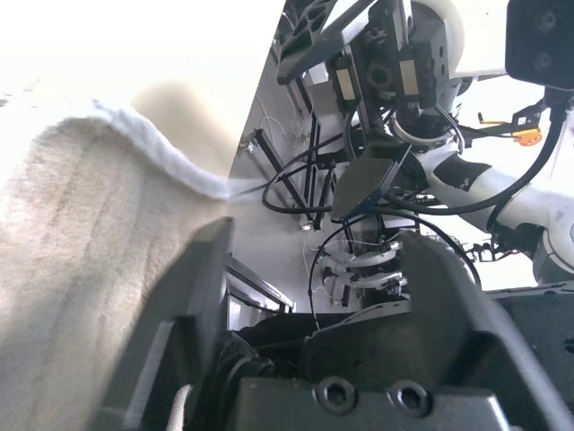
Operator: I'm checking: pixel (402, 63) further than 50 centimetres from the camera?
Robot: No.
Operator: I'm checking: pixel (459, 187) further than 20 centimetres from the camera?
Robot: Yes.
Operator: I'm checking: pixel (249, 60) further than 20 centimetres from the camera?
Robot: Yes.
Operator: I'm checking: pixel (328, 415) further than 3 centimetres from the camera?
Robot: Yes.
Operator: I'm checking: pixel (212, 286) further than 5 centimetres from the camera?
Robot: Yes.
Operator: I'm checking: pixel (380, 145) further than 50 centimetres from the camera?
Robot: No.
